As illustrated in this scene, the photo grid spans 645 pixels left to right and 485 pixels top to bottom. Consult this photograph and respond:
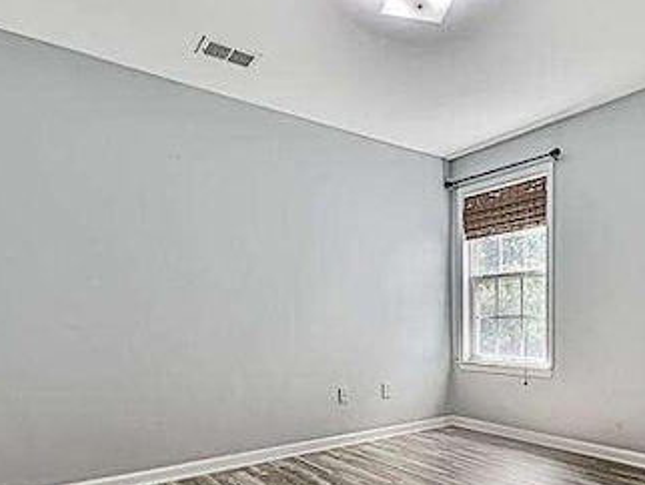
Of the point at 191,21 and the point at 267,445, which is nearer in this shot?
the point at 191,21

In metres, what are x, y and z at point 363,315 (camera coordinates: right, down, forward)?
(0.36, 0.60, 4.25)

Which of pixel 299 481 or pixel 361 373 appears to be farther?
pixel 361 373

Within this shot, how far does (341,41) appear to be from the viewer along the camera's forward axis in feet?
10.1

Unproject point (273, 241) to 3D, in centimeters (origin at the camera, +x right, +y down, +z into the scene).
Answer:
(-30, 2, 392)

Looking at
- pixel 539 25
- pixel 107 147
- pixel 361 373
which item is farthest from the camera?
pixel 361 373

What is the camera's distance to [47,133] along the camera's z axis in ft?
10.8

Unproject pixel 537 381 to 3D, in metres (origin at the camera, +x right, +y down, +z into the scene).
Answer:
(1.66, 1.07, 3.77)

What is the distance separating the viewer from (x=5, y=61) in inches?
128

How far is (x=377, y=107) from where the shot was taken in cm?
390

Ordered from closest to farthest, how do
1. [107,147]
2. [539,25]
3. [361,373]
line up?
1. [539,25]
2. [107,147]
3. [361,373]

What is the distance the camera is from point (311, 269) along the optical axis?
4063 mm

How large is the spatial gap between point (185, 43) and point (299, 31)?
0.63 metres

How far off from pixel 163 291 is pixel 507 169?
2709 millimetres

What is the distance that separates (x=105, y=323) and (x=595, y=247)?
3130 mm

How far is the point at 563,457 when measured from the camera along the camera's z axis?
10.6 feet

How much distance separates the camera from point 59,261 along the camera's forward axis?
3.22 meters

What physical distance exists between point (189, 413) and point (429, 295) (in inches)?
87.1

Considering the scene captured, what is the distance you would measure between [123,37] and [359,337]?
242cm

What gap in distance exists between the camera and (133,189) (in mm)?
3472

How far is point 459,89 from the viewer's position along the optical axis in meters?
3.52

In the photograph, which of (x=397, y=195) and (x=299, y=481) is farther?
(x=397, y=195)

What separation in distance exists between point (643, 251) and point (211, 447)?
121 inches
